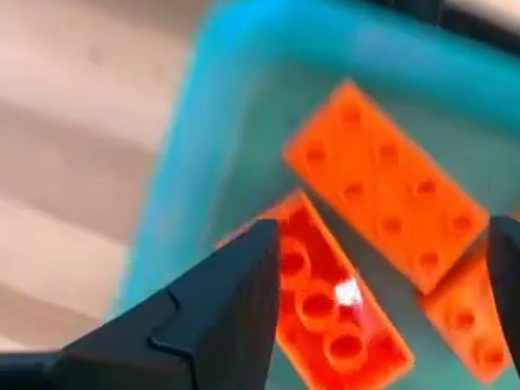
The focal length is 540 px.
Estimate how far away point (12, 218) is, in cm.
18.7
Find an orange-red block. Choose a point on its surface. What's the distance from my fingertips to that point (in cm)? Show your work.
Where the fingertips would meet: at (393, 239), depth ≈ 10.9 cm
Orange-red block: at (353, 156), depth ≈ 17.0 cm
Ahead = object depth - fingertip depth = 17.0 - 10.9 = 6.1 cm
Right of the fingertips ≈ -0.7 cm
Down from the fingertips ≈ -1.5 cm
Total distance = √(ahead² + right² + down²) = √(6.1² + (-0.7)² + (-1.5)²) = 6.3 cm
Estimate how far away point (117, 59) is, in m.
0.189
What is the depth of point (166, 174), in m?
0.124
